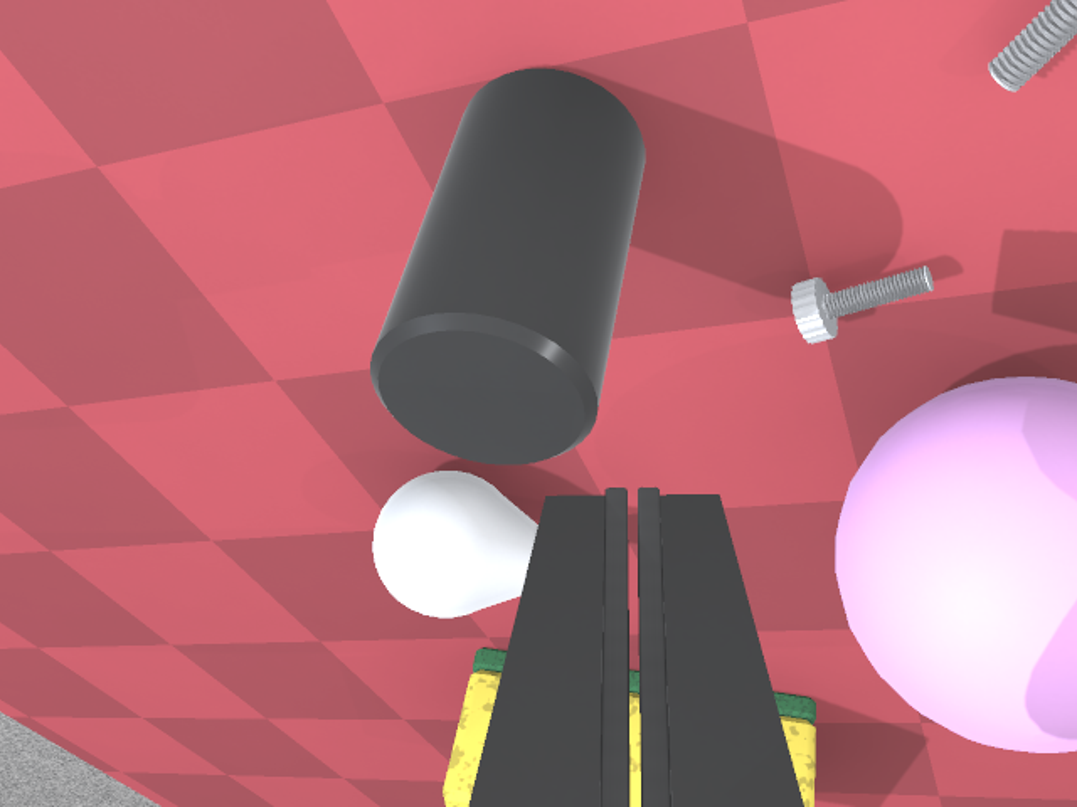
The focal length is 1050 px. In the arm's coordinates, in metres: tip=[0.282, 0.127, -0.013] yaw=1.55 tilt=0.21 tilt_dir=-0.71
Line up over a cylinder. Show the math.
Cylinder: pixel (515, 273)
Spot straight below the gripper: (690, 149)
Error right in the picture ≈ -0.015 m
Error up in the picture ≈ 0.012 m, after correcting for the viewing angle (in raw pixels, the point is below the landing spot)
Picture right, in the arm's axes = (cos(yaw), sin(yaw)) = (cos(1.55), sin(1.55)) = (0.021, 1.000)
Picture up, in the arm's axes = (-sin(yaw), cos(yaw)) = (-1.000, 0.021)
Move = error right × picture right + error up × picture up = -0.015 × (0.021, 1.000) + 0.012 × (-1.000, 0.021) = (-0.012, -0.015) m
Target = tip + move = (0.282, 0.127) + (-0.012, -0.015) = (0.270, 0.112) m
Length of the move = √((-0.012)² + (-0.015)²) = 0.019 m
Lined up already (within 0.02 m)? 0.019 < 0.02, so yes
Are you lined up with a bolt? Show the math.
Bolt: pixel (827, 303)
Spot straight below the gripper: (690, 149)
Error right in the picture ≈ 0.022 m
Error up in the picture ≈ -0.023 m
Picture right, in the arm's axes = (cos(yaw), sin(yaw)) = (cos(1.55), sin(1.55)) = (0.021, 1.000)
Picture up, in the arm's axes = (-sin(yaw), cos(yaw)) = (-1.000, 0.021)
Move = error right × picture right + error up × picture up = 0.022 × (0.021, 1.000) + (-0.023) × (-1.000, 0.021) = (0.023, 0.022) m
Target = tip + move = (0.282, 0.127) + (0.023, 0.022) = (0.305, 0.149) m
Length of the move = √(0.023² + 0.022²) = 0.032 m
Lined up (within 0.02 m)? 0.032 ≥ 0.02, so no
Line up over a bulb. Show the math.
Bulb: pixel (451, 545)
Spot straight below the gripper: (690, 149)
Error right in the picture ≈ -0.039 m
Error up in the picture ≈ -0.078 m
Picture right, in the arm's axes = (cos(yaw), sin(yaw)) = (cos(1.55), sin(1.55)) = (0.021, 1.000)
Picture up, in the arm's axes = (-sin(yaw), cos(yaw)) = (-1.000, 0.021)
Move = error right × picture right + error up × picture up = -0.039 × (0.021, 1.000) + (-0.078) × (-1.000, 0.021) = (0.077, -0.041) m
Target = tip + move = (0.282, 0.127) + (0.077, -0.041) = (0.359, 0.086) m
Length of the move = √(0.077² + (-0.041)²) = 0.087 m
Lined up already (within 0.02 m)? 0.087 ≥ 0.02, so no
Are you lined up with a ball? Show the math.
Ball: pixel (1035, 565)
Spot straight below the gripper: (690, 149)
Error right in the picture ≈ 0.051 m
Error up in the picture ≈ -0.028 m
Picture right, in the arm's axes = (cos(yaw), sin(yaw)) = (cos(1.55), sin(1.55)) = (0.021, 1.000)
Picture up, in the arm's axes = (-sin(yaw), cos(yaw)) = (-1.000, 0.021)
Move = error right × picture right + error up × picture up = 0.051 × (0.021, 1.000) + (-0.028) × (-1.000, 0.021) = (0.029, 0.050) m
Target = tip + move = (0.282, 0.127) + (0.029, 0.050) = (0.311, 0.177) m
Length of the move = √(0.029² + 0.050²) = 0.058 m
Lined up (within 0.02 m)? 0.058 ≥ 0.02, so no
